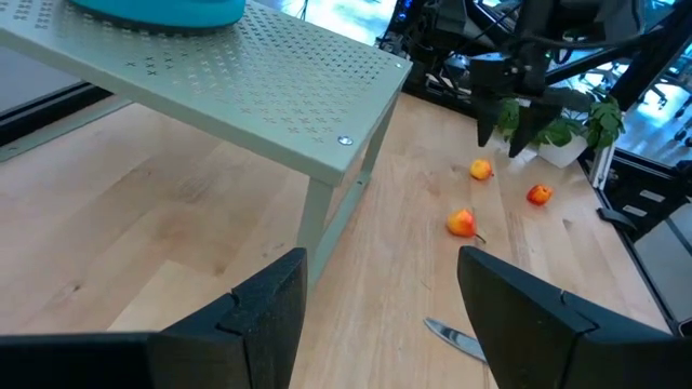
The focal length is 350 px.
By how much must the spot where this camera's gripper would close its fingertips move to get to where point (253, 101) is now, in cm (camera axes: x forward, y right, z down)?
(10.8, -6.9, -8.0)

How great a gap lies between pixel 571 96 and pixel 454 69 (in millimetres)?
381

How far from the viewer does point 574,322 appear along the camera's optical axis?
6.1 centimetres

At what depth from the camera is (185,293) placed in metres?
0.274

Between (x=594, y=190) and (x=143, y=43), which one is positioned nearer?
(x=143, y=43)

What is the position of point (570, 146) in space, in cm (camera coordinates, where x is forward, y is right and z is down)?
(59.1, 37.7, -8.8)

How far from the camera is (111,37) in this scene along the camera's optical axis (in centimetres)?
23.0

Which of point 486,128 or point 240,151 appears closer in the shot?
point 240,151

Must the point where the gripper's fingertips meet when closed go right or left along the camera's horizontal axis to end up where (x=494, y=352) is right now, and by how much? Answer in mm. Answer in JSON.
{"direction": "right", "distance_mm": 25}

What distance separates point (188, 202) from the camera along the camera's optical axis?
1.127 feet

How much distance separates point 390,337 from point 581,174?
54.3 cm

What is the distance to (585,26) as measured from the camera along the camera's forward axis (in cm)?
38.8

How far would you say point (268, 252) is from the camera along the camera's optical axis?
0.324 meters

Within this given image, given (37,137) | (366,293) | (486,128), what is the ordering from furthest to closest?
(486,128), (37,137), (366,293)

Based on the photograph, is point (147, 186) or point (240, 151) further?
point (240, 151)

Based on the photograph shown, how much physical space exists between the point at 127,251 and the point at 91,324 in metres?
0.065

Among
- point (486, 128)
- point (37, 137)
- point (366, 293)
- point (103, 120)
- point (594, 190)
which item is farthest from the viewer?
point (594, 190)

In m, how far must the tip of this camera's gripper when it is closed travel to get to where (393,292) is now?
0.231

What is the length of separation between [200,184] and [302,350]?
204mm

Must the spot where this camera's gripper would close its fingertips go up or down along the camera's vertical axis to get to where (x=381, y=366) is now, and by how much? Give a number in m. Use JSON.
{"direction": "down", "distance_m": 0.112}

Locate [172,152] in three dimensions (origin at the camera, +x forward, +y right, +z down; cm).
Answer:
(39.1, -19.8, -5.1)

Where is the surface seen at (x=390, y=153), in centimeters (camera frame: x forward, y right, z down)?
(51.2, 6.1, -6.5)

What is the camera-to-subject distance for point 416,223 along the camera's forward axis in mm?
410

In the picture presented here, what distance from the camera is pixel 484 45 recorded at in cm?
99.4

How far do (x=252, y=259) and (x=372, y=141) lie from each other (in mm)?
191

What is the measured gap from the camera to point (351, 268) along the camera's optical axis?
336 millimetres

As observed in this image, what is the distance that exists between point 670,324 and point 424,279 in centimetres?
29.7
